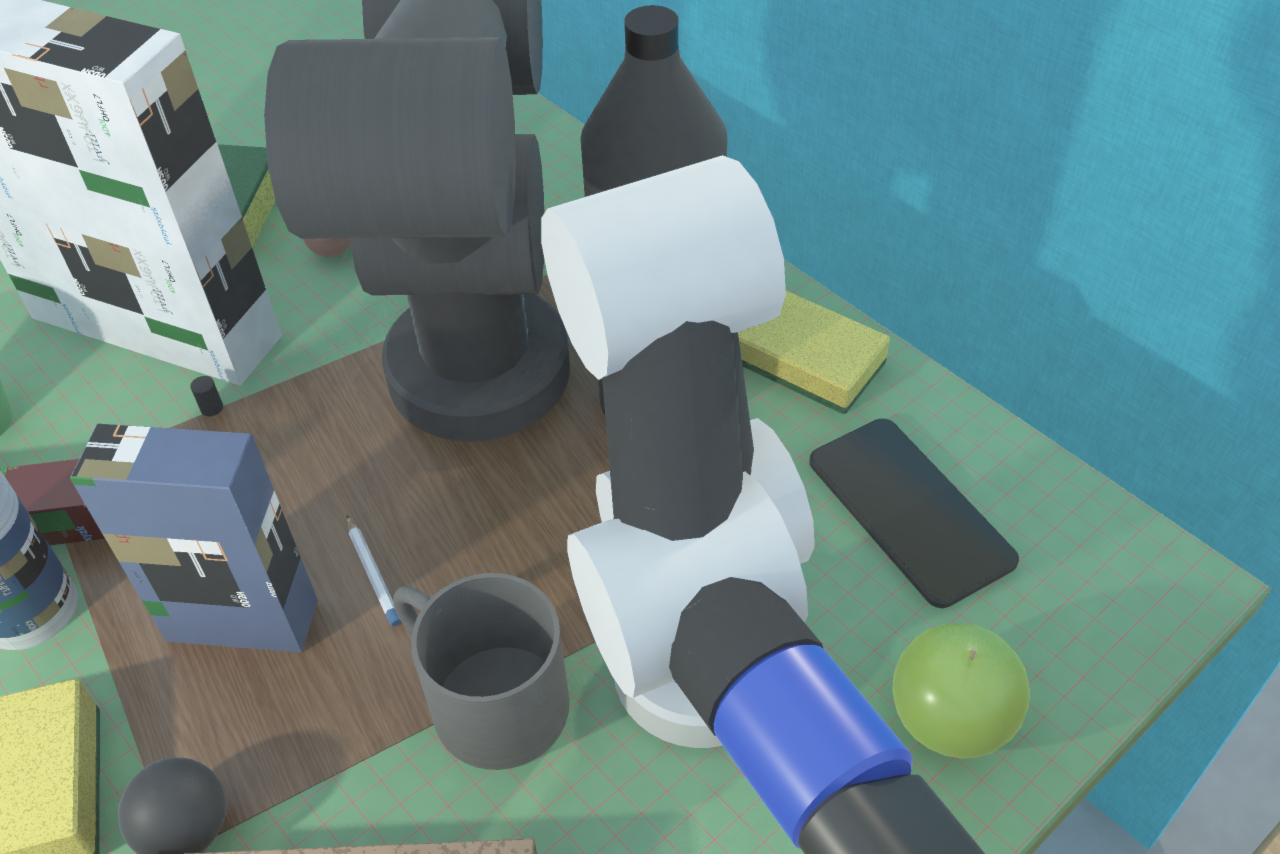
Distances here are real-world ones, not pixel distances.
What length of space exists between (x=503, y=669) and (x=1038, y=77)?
0.614m

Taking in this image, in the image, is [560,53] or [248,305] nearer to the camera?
[248,305]

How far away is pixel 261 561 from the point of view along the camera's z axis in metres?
0.735

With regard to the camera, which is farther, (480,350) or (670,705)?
(480,350)

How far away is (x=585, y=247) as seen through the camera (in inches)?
21.81

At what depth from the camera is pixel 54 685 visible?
0.760m

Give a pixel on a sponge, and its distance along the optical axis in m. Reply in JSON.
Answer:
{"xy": [815, 353], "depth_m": 0.933}

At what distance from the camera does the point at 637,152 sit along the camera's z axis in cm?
73.5

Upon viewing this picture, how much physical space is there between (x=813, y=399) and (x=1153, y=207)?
30.9cm

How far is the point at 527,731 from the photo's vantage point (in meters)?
0.734

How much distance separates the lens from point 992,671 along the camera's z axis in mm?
715

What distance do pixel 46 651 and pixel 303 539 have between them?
0.565ft

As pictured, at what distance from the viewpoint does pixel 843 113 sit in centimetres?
119.5

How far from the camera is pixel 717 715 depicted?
55.1 centimetres

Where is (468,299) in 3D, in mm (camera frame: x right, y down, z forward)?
(-114, -84, 852)

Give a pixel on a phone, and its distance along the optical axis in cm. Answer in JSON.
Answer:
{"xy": [914, 513], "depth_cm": 86.2}

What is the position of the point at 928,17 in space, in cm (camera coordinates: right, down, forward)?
(23.7, -33.6, 105.5)

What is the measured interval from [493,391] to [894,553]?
29.7cm

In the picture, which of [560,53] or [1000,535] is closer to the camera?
[1000,535]
